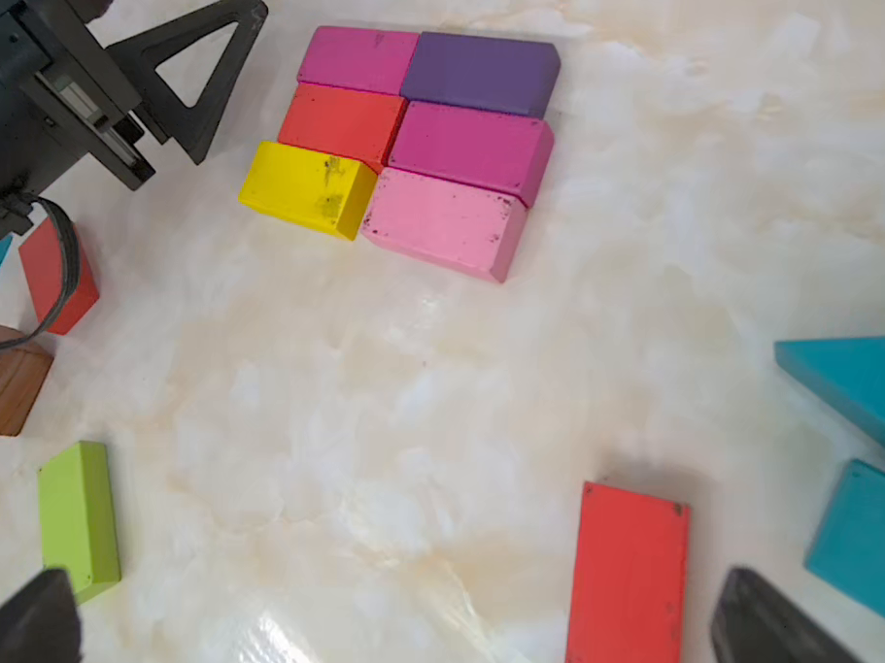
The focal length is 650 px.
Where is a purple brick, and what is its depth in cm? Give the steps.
Location: (462, 71)
Endpoints: (476, 108), (486, 38)
Size in pixels = sqrt((486 - 476)**2 + (108 - 38)**2) = 71 px
Actual size ~ 2.9 cm
Distance = focal length * actual size / size in pixels = 650 * 2.9 / 71 = 26.5 cm
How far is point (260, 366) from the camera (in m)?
0.285
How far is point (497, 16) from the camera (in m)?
0.286
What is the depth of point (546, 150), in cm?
24.7
